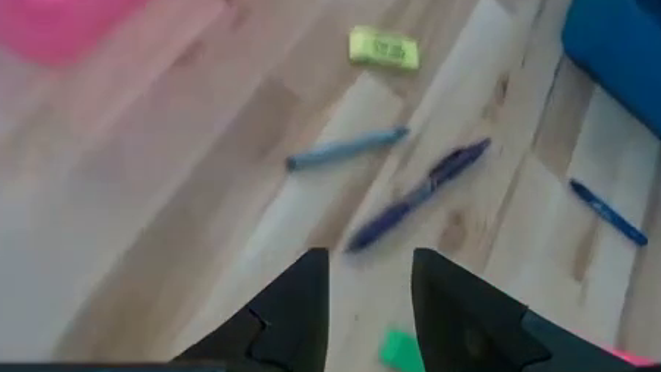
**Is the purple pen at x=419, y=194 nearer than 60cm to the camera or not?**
Yes

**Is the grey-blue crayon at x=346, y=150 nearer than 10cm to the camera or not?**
No

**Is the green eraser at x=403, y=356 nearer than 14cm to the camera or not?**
No

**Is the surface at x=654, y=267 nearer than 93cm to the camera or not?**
Yes

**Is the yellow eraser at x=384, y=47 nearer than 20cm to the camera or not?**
No

